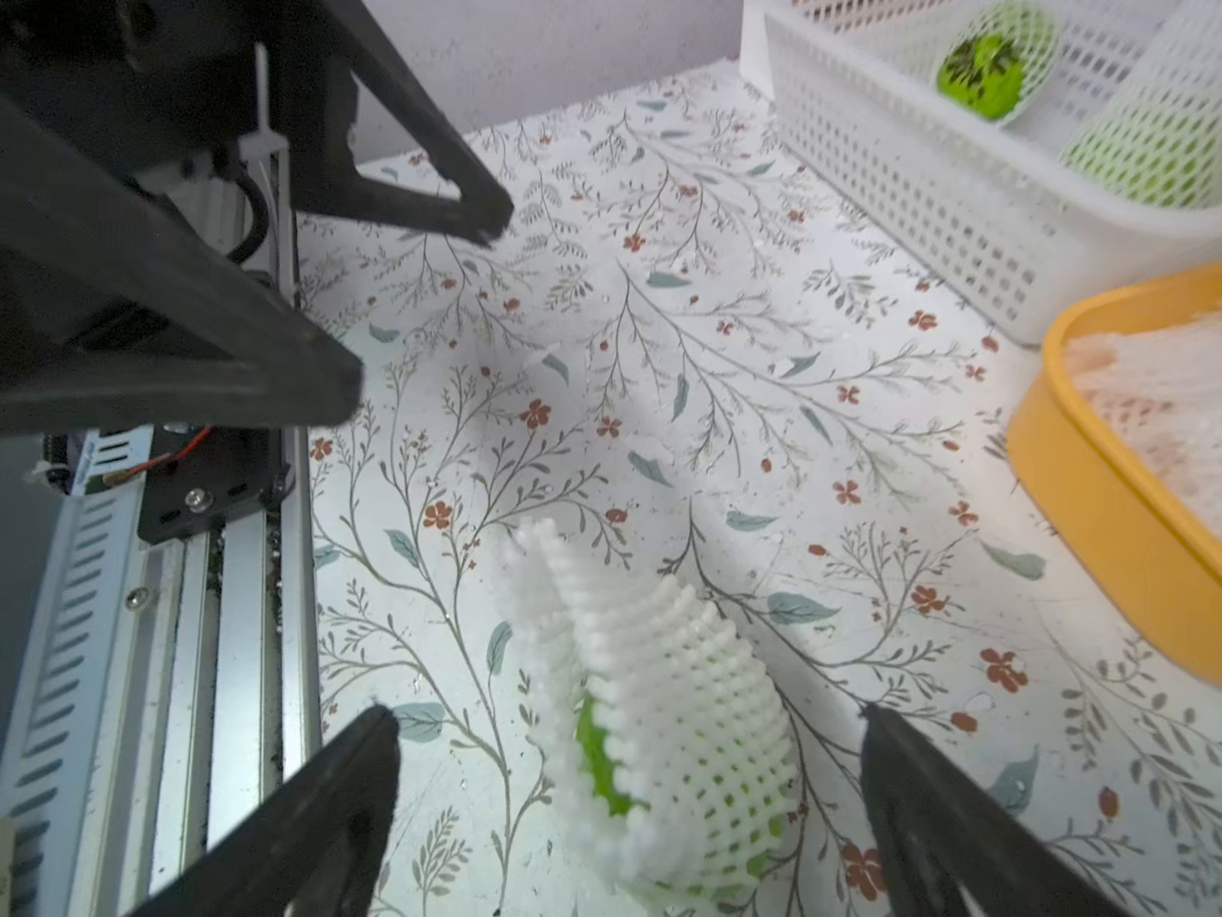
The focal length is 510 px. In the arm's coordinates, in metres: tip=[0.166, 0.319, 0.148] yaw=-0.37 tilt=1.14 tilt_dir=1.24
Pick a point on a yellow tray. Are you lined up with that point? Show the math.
Yellow tray: at (1194, 600)
Where the gripper would land if lowered vertically: (661, 816)
Gap right in the image ≈ 0.196 m
Gap up in the image ≈ 0.057 m
Image right, in the arm's axes = (cos(yaw), sin(yaw)) = (cos(-0.37), sin(-0.37)) = (0.932, -0.362)
Image up, in the arm's axes = (-sin(yaw), cos(yaw)) = (0.362, 0.932)
Move = gap right × image right + gap up × image up = 0.196 × (0.932, -0.362) + 0.057 × (0.362, 0.932) = (0.203, -0.018) m
New position = tip + move = (0.166, 0.319) + (0.203, -0.018) = (0.369, 0.301) m
Distance to move = √(0.203² + (-0.018)²) = 0.204 m
Lined up (within 0.02 m)? 0.204 ≥ 0.02, so no
